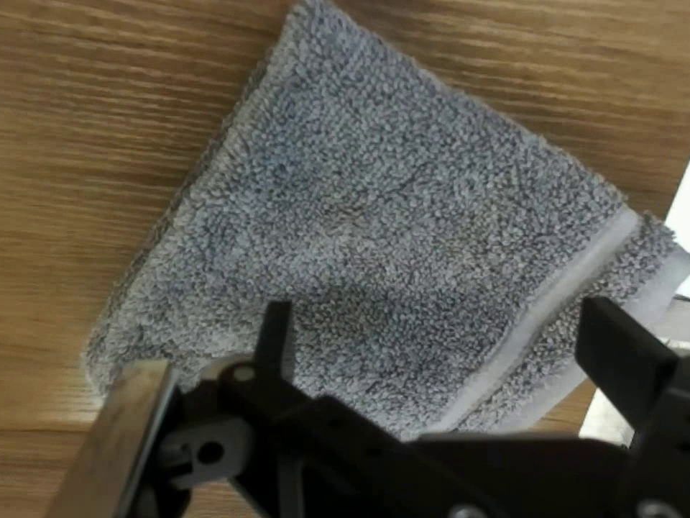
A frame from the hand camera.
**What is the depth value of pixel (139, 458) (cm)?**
8.9

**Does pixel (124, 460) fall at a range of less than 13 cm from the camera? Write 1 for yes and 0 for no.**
1

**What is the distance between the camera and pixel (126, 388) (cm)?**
10.6

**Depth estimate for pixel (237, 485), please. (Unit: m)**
0.114

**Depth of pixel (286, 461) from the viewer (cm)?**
9.3

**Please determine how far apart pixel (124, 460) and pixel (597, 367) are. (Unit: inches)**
4.9

